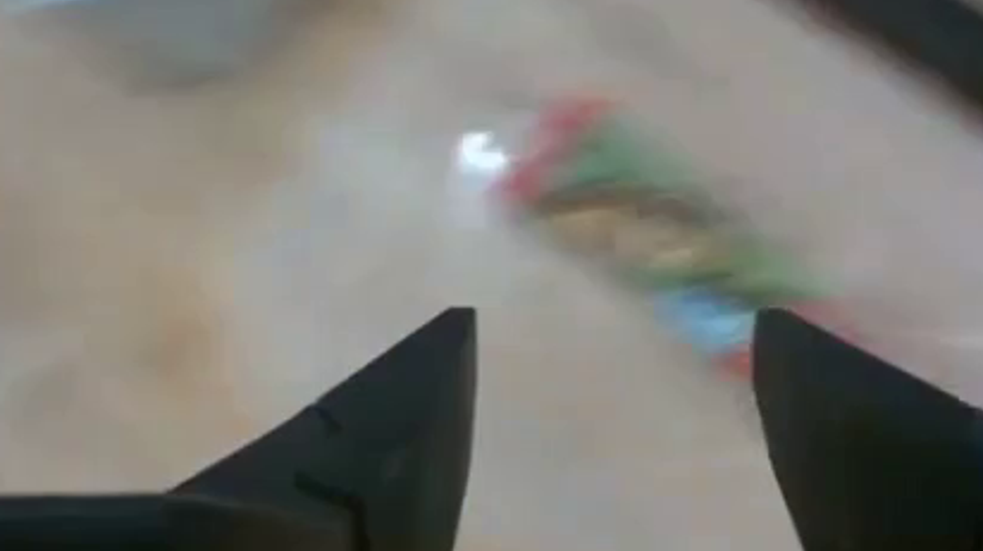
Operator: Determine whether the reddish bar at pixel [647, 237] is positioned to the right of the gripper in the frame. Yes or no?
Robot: yes
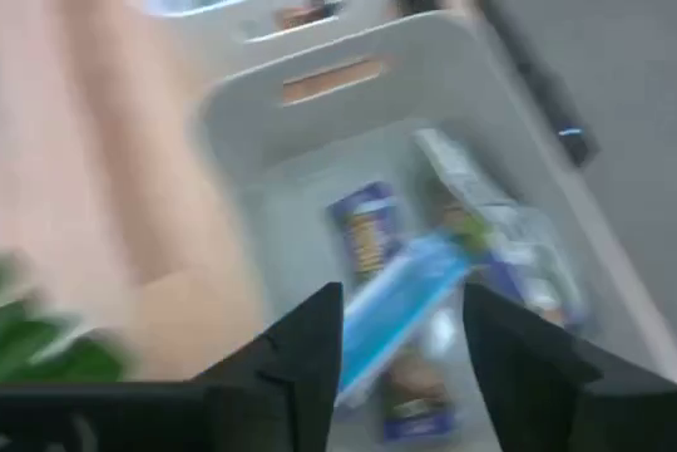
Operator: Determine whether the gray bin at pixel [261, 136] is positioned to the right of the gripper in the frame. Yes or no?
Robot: no
